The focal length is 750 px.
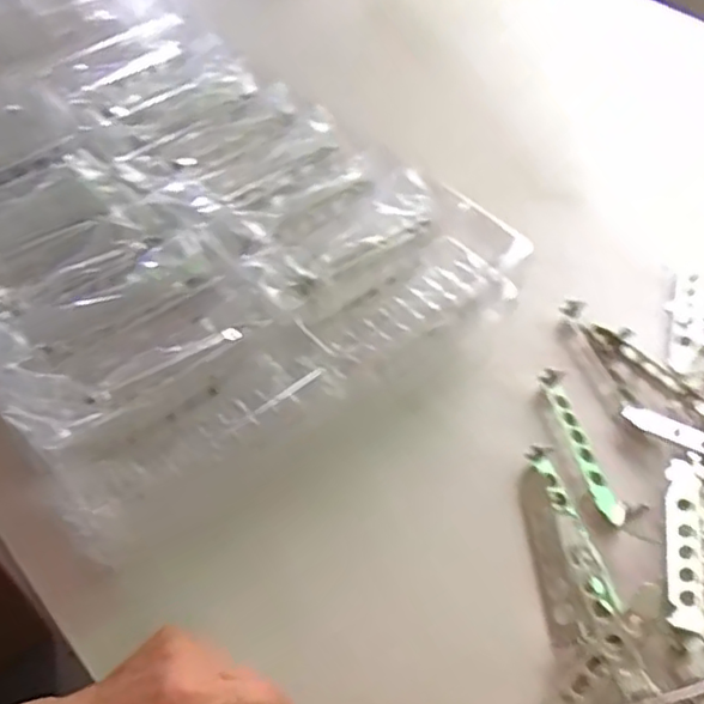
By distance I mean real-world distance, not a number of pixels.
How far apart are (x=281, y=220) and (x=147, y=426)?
0.581 feet

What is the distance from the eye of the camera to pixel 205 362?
18.03 inches

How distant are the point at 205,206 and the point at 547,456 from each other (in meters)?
0.286

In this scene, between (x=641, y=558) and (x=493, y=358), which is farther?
(x=493, y=358)

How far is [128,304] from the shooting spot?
473 millimetres

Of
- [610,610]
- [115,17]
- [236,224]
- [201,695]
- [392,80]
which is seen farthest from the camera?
[115,17]

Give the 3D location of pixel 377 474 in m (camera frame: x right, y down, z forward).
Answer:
(0.019, 0.090, 0.539)

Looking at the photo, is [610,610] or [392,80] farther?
[392,80]

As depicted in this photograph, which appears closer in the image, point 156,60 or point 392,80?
point 156,60

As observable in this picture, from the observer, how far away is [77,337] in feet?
1.504

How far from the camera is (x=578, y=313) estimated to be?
59.6 cm

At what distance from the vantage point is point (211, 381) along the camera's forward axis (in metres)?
0.462

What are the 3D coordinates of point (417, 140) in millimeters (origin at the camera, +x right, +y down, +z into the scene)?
(58, -188, 694)

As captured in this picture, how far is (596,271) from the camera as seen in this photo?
2.045 ft

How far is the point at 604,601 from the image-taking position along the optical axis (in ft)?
1.463

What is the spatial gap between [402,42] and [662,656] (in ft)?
2.204

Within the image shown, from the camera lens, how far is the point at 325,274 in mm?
499

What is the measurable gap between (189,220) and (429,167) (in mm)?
251

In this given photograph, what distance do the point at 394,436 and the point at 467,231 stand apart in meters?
0.161

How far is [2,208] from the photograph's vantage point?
54.7 cm

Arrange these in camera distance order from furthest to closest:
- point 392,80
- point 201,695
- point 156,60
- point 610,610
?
point 392,80
point 156,60
point 610,610
point 201,695

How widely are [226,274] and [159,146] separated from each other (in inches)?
5.90

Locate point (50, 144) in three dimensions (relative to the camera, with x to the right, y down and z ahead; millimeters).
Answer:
(-231, -158, 576)
